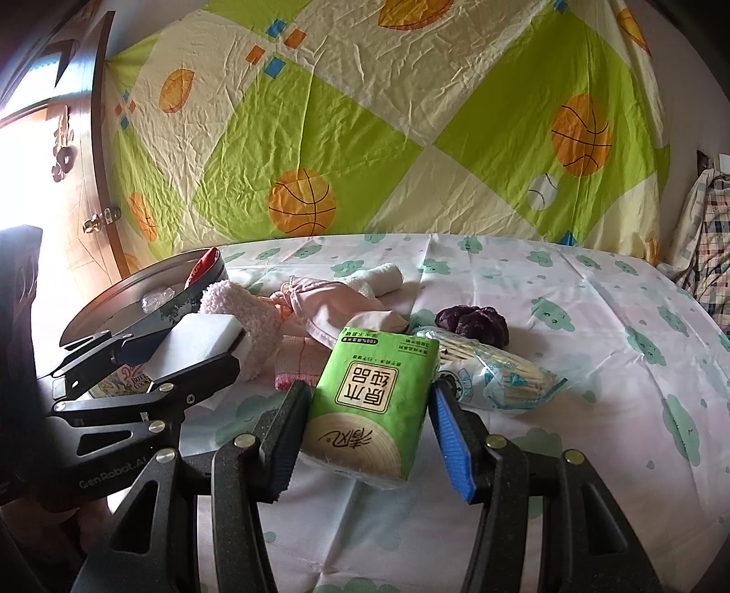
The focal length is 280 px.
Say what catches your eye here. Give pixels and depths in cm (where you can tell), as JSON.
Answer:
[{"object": "wooden door", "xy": [86, 192]}, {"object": "bed sheet", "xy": [570, 319], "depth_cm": 23.3}]

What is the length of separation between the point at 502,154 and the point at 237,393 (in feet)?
1.665

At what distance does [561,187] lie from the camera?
0.372 meters

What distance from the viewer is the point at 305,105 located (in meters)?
0.386

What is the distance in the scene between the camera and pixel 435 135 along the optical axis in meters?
0.385

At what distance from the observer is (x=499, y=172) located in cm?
40.4

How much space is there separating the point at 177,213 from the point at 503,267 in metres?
0.744

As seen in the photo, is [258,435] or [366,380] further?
[366,380]

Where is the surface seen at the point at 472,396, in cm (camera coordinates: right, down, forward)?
(6.2, 4.9, 15.5)

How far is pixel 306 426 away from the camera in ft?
0.338

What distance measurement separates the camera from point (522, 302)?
269 millimetres

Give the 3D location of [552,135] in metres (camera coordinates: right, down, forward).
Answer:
(0.316, -0.307, 0.328)

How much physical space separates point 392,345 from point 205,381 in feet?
0.304

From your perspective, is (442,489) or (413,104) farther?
(413,104)

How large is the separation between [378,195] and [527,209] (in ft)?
0.902

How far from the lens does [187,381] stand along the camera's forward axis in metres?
0.110

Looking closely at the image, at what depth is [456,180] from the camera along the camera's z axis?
1.423 ft

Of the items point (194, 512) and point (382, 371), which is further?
point (382, 371)
